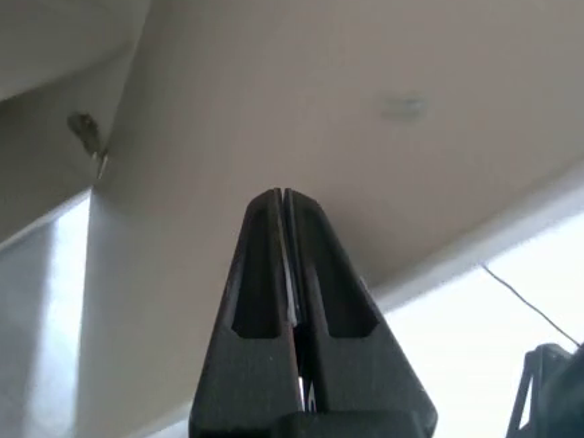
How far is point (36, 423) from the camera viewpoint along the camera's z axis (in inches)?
22.35

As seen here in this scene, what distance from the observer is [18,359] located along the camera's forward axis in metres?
0.583

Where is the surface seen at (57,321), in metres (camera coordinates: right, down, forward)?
(-0.361, 0.158, 0.634)

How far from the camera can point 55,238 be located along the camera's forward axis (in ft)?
2.248

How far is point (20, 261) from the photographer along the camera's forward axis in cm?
63.8

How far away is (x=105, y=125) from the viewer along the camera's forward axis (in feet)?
1.820

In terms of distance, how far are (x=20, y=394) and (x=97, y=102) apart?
1.360 ft

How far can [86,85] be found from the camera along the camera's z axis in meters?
0.527

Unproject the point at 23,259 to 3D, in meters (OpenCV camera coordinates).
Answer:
(-0.418, 0.064, 0.641)

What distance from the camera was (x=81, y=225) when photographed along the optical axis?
720 mm

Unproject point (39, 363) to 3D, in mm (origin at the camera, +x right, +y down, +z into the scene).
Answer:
(-369, 211, 599)

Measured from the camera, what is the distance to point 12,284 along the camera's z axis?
617mm

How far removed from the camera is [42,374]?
23.42 inches
